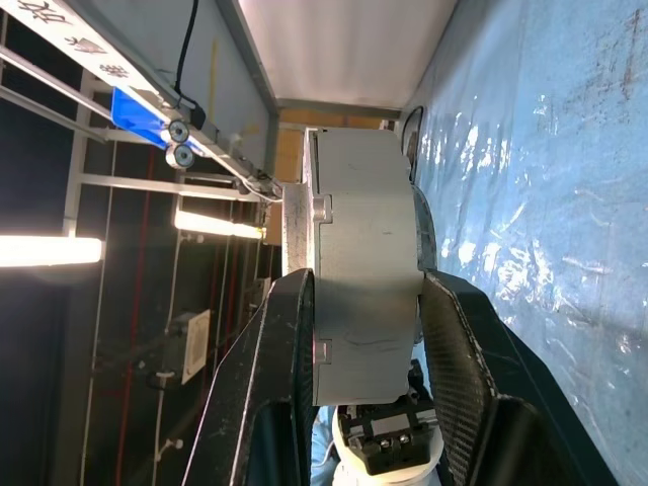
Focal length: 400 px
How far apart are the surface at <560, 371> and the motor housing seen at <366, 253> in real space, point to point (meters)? Approximately 0.236 meters
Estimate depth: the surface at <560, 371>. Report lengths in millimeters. Approximately 261 millimeters
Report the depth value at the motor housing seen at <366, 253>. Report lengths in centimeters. Approximately 9.5 centimeters
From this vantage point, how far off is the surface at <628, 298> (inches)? Approximately 8.4 inches
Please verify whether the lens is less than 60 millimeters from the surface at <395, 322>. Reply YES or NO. NO
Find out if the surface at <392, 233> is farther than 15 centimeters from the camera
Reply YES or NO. NO
